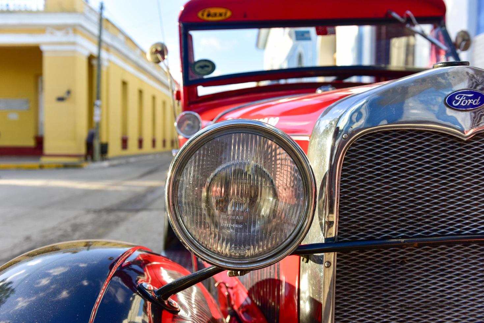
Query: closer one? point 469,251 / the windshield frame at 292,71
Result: It's point 469,251.
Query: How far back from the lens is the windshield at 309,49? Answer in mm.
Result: The camera is 1726 mm from the windshield at 309,49.
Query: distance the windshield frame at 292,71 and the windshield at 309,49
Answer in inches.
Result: approx 4.8 in
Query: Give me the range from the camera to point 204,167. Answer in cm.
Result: 93.6 cm or so.
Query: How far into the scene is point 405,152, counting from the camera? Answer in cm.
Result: I'd estimate 96.7 cm.
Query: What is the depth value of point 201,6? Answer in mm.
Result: Maybe 1670 mm.
